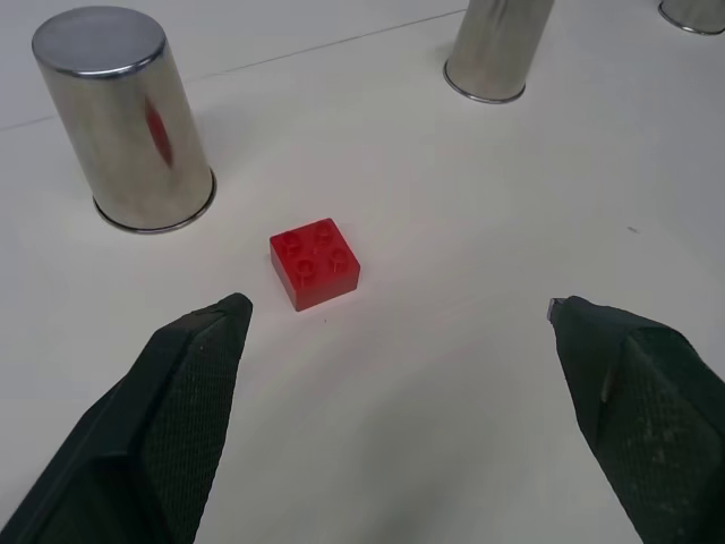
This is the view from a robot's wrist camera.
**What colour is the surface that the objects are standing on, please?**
The surface is white.

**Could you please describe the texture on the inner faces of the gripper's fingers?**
A fine, grid-like texture

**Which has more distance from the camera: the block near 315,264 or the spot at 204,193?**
the spot at 204,193

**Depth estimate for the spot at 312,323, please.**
Its depth is about 0.196 m.

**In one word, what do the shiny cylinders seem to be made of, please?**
Metal

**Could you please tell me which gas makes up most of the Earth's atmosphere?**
Nitrogen

